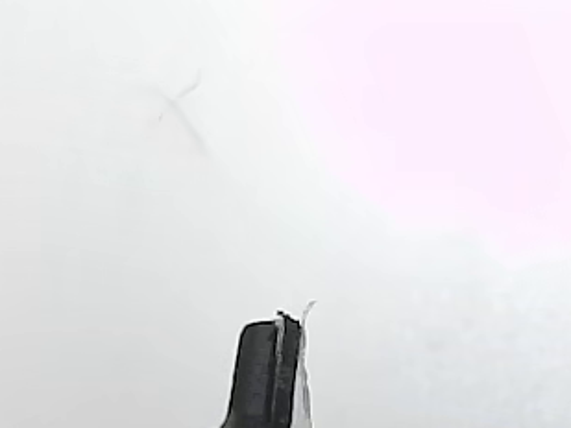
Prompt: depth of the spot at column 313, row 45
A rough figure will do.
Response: ~29 cm

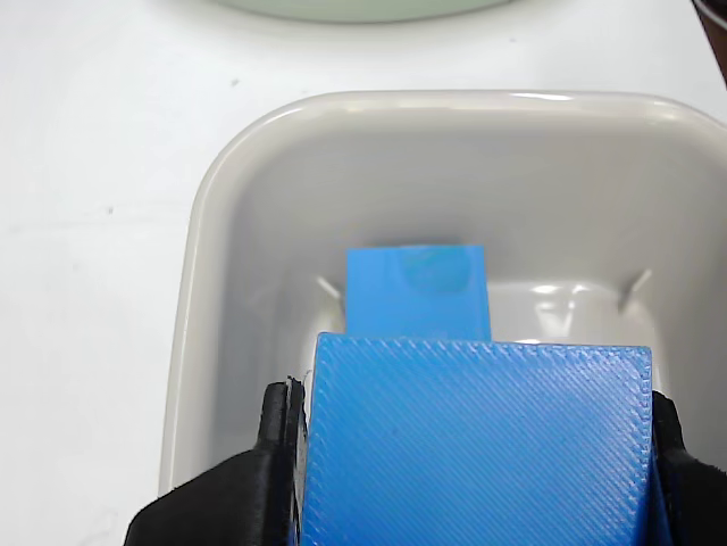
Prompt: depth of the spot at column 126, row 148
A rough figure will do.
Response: ~36 cm

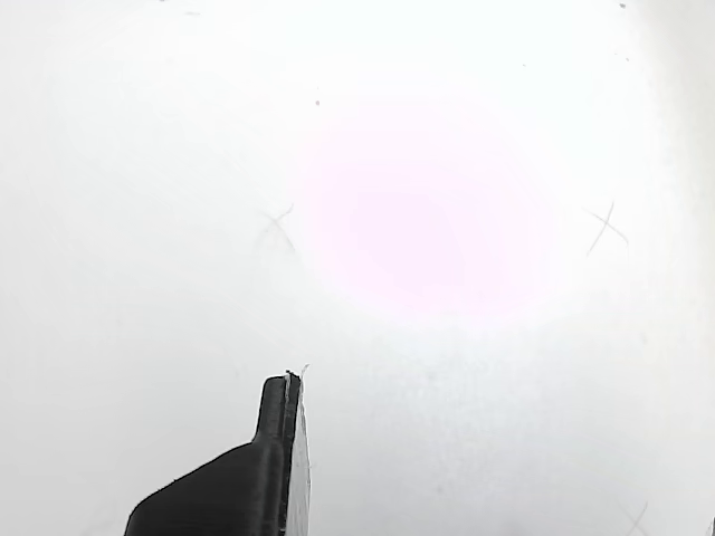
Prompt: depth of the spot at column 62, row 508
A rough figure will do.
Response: ~24 cm

